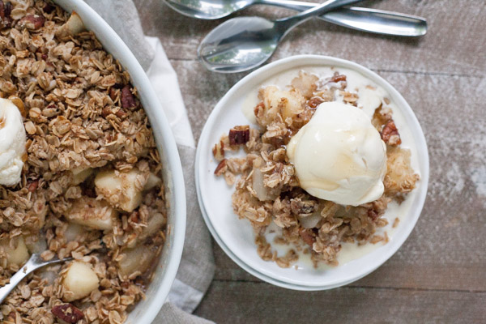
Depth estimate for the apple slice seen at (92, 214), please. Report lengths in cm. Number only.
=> 49.0
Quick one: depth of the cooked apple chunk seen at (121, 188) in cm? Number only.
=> 47.9
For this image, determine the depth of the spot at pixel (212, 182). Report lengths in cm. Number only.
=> 53.0
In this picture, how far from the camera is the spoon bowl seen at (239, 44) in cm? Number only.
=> 54.1
